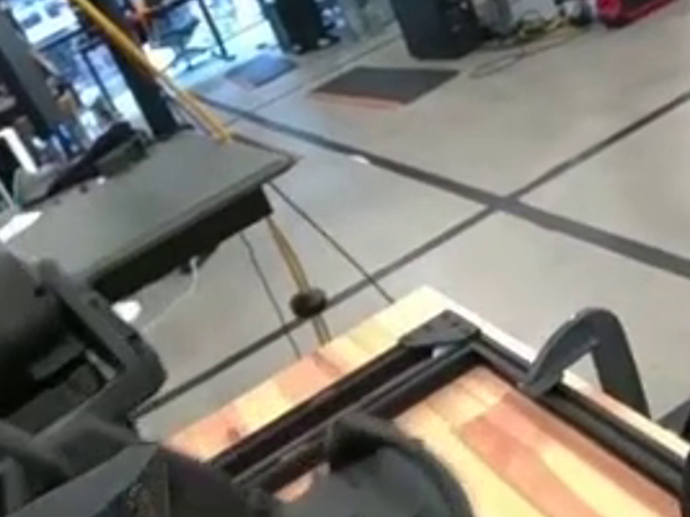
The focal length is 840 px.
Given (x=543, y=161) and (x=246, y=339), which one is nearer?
(x=246, y=339)

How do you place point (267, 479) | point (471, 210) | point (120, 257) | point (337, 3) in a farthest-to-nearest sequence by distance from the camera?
point (337, 3) → point (471, 210) → point (120, 257) → point (267, 479)

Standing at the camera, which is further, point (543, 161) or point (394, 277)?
point (543, 161)

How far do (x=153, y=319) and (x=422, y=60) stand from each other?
2.832 m

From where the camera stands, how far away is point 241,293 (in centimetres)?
334.1

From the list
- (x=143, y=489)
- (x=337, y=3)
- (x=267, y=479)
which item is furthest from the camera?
(x=337, y=3)

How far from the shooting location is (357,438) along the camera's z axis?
302 millimetres

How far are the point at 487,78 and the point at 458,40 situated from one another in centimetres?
73.5

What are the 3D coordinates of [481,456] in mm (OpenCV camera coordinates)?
(106, 154, 639)

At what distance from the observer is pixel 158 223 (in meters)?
1.023

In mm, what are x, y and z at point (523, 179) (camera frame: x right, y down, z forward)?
(691, -299, 3286)

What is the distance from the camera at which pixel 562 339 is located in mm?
652

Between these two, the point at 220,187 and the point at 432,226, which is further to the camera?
the point at 432,226

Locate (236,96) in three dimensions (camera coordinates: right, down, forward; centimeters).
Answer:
(-79.4, -116.9, 629.7)

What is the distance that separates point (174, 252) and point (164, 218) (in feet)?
0.152

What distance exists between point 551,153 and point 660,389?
5.376 ft

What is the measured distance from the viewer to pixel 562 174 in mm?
3193

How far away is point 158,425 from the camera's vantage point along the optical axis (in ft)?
8.879

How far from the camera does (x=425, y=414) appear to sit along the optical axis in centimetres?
71.6

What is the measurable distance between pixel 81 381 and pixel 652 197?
2731 mm

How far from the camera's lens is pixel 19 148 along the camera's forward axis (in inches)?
146.84

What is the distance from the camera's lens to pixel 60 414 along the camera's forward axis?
0.242 m

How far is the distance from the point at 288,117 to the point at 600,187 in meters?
2.955
